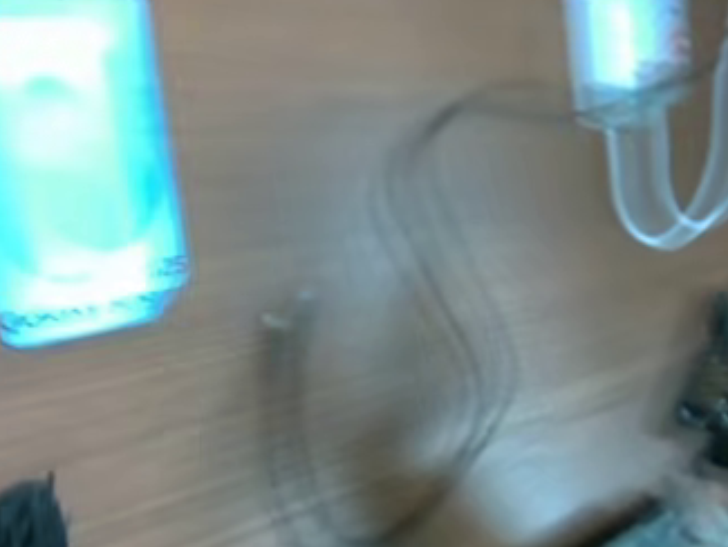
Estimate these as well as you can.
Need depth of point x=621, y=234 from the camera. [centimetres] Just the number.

58.0

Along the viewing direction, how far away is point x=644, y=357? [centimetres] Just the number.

59.5

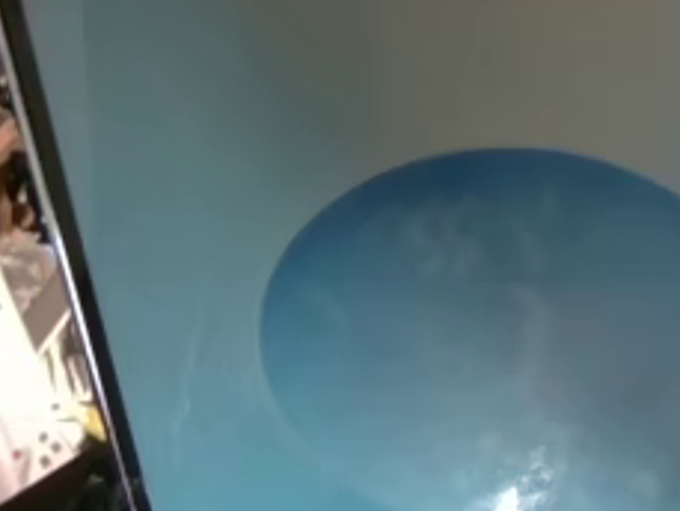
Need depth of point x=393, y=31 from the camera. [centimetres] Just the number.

6.5

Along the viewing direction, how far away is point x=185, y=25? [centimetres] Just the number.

6.8

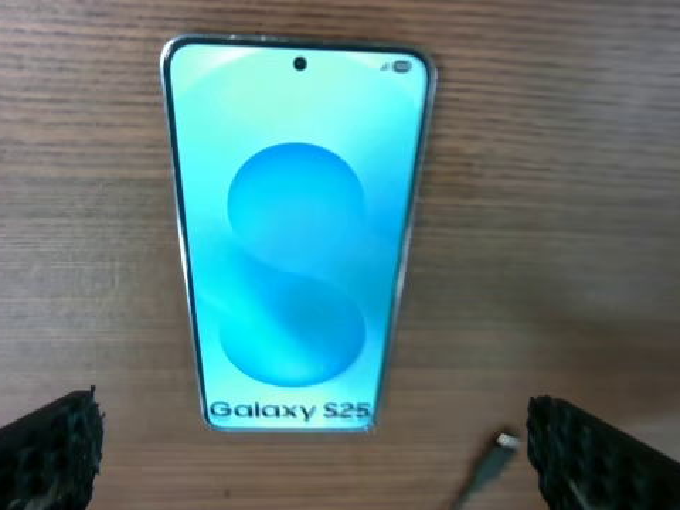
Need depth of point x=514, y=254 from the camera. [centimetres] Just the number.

16.3

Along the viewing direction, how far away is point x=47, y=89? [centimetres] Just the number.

12.1

